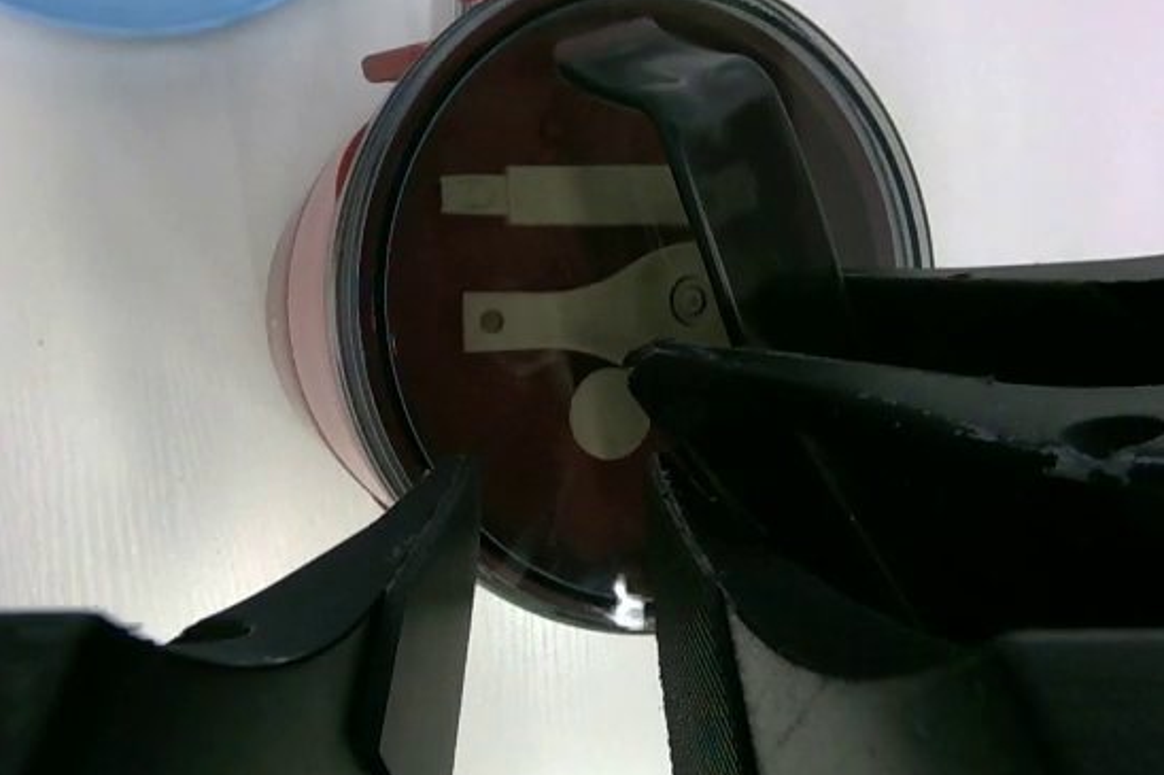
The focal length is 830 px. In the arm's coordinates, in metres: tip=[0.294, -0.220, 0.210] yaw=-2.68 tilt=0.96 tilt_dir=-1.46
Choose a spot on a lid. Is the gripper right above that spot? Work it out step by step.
Lid: at (546, 251)
Going straight down, the gripper lands at: (507, 463)
Offset right in the image ≈ 0.007 m
Offset up in the image ≈ 0.043 m
Image right, in the arm's axes = (cos(yaw), sin(yaw)) = (cos(-2.68), sin(-2.68)) = (-0.895, -0.445)
Image up, in the arm's axes = (-sin(yaw), cos(yaw)) = (0.445, -0.895)
Move = offset right * image right + offset up * image up = 0.007 * (-0.895, -0.445) + 0.043 * (0.445, -0.895) = (0.013, -0.042) m
Goal = tip + move = (0.294, -0.220) + (0.013, -0.042) = (0.307, -0.262) m
Length of the move = sqrt(0.013^2 + (-0.042)^2) = 0.044 m
Lined up (within 0.02 m)? 0.044 >= 0.02, so no
